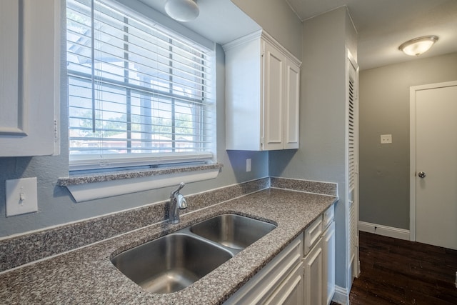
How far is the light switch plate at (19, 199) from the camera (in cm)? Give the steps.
Opposite edges: (21, 178), (21, 214)
True span ≈ 13.2 cm
Span in the image = 214 - 178 = 36 px
Focal length ≈ 220 px
Depth = focal length · true span / span in the image = 220 · 13.2 / 36 = 80.7 cm
